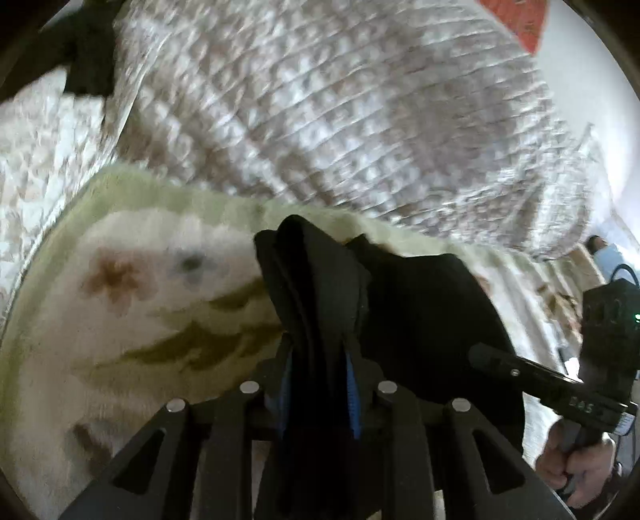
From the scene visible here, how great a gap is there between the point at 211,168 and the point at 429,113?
33.9 cm

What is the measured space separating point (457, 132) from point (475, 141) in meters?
0.038

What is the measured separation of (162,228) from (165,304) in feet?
0.307

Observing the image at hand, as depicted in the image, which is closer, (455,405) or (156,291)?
(455,405)

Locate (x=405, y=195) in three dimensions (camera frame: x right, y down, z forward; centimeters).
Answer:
(14.9, -13.2, 37.5)

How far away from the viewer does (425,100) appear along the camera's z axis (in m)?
0.281

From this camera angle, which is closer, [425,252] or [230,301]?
[230,301]

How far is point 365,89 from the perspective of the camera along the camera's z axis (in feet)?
0.903

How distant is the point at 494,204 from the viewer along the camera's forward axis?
422 mm

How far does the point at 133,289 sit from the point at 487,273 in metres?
0.515

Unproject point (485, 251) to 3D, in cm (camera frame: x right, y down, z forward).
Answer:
(35.3, -4.7, 42.4)

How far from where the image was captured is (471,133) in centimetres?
29.9

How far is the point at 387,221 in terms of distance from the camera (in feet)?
1.270

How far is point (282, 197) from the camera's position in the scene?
0.334 meters

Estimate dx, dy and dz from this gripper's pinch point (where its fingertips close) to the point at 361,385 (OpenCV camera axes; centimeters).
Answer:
(1.6, 0.4, -5.1)

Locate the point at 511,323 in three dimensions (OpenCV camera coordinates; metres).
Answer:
(0.321, 0.082, 0.305)

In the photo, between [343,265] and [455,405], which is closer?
[455,405]

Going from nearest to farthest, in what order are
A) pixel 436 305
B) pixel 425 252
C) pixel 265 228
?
pixel 436 305, pixel 265 228, pixel 425 252

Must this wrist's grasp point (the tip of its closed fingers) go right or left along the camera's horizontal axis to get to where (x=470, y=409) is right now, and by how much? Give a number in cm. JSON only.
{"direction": "right", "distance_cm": 5.0}

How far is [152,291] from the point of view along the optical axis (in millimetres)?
170

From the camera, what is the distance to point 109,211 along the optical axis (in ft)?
0.622

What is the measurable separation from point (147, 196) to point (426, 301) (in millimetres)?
312

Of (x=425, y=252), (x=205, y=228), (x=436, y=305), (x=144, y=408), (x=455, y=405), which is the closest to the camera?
(x=455, y=405)

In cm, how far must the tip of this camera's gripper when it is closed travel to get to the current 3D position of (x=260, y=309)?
8.6

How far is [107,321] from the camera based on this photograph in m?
0.133

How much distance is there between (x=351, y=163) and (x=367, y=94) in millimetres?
112

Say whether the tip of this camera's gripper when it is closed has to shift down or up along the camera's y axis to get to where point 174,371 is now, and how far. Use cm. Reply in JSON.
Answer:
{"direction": "down", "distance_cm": 3.2}
